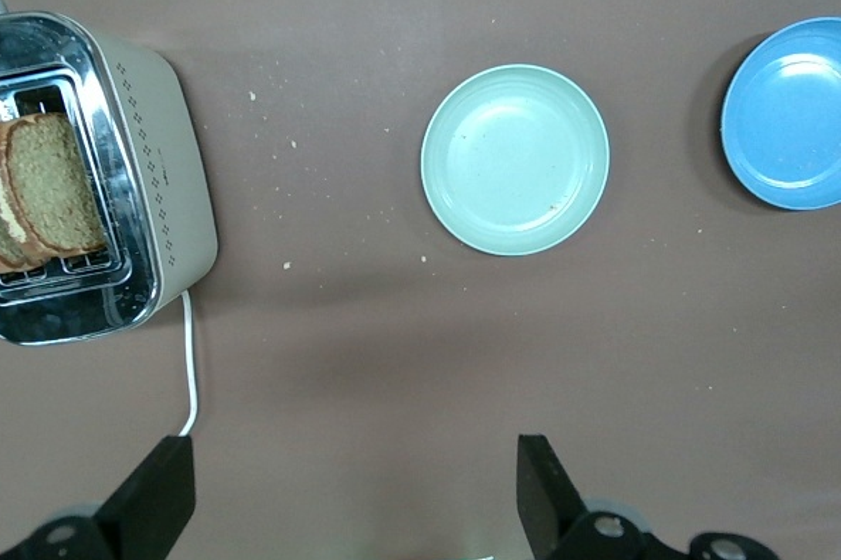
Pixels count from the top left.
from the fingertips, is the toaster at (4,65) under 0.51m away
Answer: Yes
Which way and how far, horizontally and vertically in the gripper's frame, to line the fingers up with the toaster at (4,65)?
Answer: Left: 0.269m, up: 0.166m
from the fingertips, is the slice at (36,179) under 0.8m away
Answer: Yes
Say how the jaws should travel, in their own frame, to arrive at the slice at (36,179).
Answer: Left: 0.242m, up: 0.084m, forward: 0.229m
